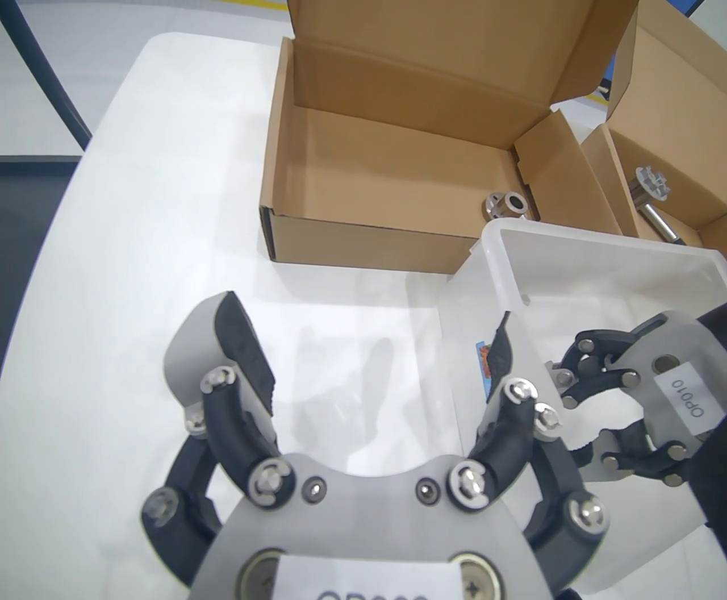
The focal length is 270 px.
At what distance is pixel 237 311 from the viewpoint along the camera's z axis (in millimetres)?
97

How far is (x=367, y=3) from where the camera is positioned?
0.22m

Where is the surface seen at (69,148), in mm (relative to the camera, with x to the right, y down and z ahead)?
(-1106, -588, 940)

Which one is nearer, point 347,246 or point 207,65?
point 347,246

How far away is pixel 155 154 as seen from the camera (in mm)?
237

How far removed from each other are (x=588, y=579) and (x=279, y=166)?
402mm

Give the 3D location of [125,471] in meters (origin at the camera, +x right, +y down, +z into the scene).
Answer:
(-0.140, 0.102, 0.152)

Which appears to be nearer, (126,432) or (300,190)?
(126,432)

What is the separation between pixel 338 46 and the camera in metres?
0.24

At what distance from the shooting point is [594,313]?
0.29m

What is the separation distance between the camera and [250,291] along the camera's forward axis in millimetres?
210

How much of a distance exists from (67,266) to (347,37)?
306 millimetres

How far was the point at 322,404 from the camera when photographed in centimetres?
19.2

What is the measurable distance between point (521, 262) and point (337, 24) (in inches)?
10.55

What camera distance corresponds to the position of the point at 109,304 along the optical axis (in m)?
0.18

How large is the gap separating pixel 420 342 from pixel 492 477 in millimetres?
168

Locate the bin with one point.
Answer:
(511, 244)

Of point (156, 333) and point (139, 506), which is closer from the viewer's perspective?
point (139, 506)
